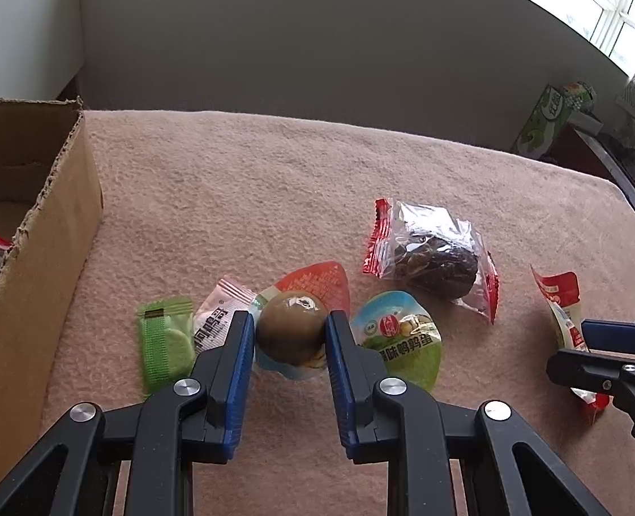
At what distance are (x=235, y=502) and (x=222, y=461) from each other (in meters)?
0.048

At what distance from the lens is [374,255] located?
0.167m

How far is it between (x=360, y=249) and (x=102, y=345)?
13.1 centimetres

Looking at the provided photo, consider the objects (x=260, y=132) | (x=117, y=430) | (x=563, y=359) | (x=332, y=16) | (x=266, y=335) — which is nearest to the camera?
(x=117, y=430)

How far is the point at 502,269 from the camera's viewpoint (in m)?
0.199

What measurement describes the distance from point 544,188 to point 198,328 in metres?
0.324

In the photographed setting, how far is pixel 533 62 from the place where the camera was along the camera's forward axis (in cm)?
62.6

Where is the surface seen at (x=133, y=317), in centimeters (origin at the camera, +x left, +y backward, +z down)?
(7.5, -12.7, 2.6)

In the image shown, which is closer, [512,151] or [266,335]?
[266,335]

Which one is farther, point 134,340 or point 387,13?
point 387,13

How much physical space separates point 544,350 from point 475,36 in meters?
0.682

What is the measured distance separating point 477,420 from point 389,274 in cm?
9.7

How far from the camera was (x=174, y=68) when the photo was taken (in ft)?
1.743

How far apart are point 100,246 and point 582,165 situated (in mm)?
913

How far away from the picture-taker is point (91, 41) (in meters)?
0.438

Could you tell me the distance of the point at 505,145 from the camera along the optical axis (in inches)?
32.90

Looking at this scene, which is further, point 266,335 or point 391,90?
point 391,90

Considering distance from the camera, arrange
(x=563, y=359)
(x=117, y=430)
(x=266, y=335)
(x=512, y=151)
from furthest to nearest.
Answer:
(x=512, y=151)
(x=563, y=359)
(x=266, y=335)
(x=117, y=430)

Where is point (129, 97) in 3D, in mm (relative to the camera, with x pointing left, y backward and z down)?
(362, -553, -309)

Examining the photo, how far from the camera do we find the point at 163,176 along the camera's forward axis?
0.584 ft

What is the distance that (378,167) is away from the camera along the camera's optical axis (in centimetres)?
22.8

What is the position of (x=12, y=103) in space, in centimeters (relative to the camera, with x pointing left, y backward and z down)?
(14.0, -10.2, -6.9)

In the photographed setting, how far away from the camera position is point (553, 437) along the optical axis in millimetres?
135
